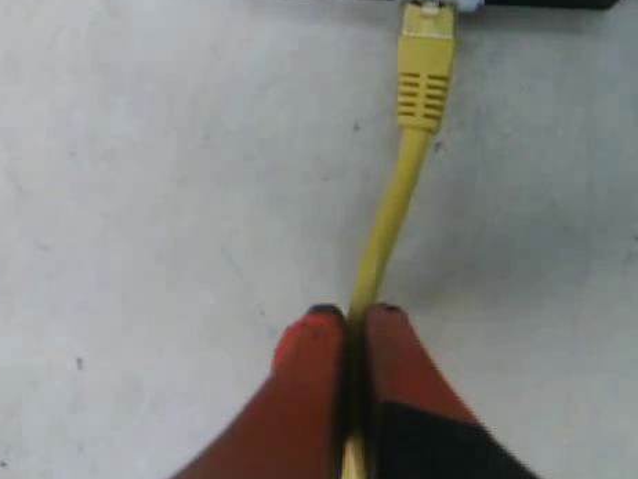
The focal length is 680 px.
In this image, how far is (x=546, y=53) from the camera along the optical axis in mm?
143

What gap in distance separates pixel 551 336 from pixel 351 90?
66mm

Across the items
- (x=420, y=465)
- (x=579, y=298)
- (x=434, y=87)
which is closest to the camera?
(x=420, y=465)

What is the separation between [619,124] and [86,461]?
0.427 feet

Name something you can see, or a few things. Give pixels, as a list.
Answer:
- cable (388, 220)

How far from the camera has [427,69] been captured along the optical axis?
0.120 meters

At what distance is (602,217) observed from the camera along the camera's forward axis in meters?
0.141

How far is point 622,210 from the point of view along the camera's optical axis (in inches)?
5.55

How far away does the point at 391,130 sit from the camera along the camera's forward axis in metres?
0.144

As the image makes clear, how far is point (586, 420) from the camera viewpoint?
140 mm

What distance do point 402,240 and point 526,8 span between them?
0.189ft

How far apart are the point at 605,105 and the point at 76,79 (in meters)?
0.114

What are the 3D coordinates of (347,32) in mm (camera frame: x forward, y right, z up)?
(145, 6, 45)

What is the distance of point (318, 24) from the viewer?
146 mm

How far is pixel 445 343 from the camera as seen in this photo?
0.467 ft

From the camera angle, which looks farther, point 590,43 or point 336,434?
point 590,43

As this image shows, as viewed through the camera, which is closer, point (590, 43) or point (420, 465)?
point (420, 465)

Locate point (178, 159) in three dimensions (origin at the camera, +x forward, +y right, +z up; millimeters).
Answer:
(146, -30, 17)
